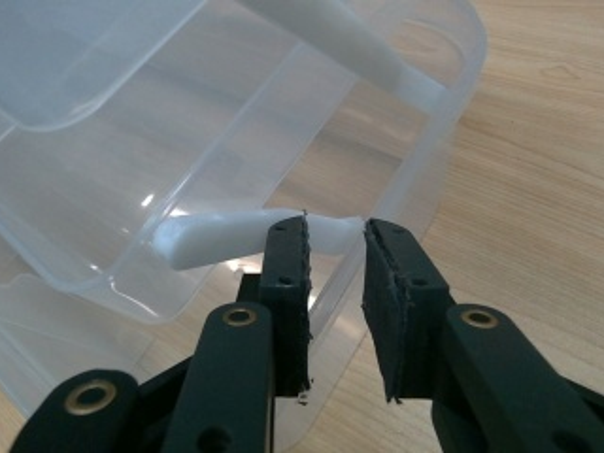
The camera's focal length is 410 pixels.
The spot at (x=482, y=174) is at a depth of twenty-three centimetres.
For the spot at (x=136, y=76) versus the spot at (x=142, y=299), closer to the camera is the spot at (x=142, y=299).
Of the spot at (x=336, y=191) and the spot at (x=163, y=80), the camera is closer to the spot at (x=336, y=191).
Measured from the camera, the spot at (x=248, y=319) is seven centimetres away.
